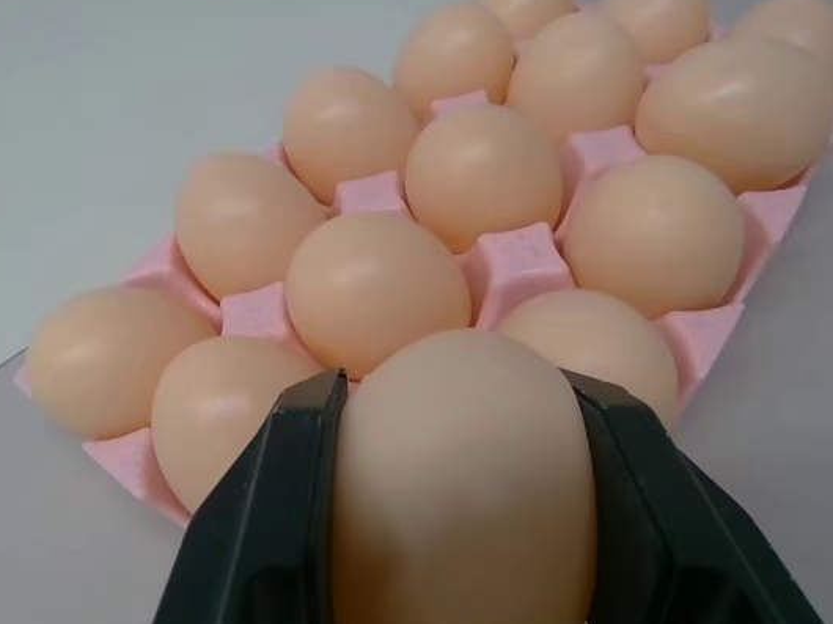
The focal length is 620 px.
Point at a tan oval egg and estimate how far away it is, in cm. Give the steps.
Location: (98, 352)
Opposite edges: (59, 422), (154, 291)
Apparent size = sqrt((154 - 59)**2 + (422 - 291)**2) = 162 px
Real size ~ 3.7 cm
Depth = focal length * real size / apparent size = 620 * 3.7 / 162 = 14.2 cm
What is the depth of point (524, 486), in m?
0.07
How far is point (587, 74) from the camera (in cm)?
17.3
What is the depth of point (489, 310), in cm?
14.3
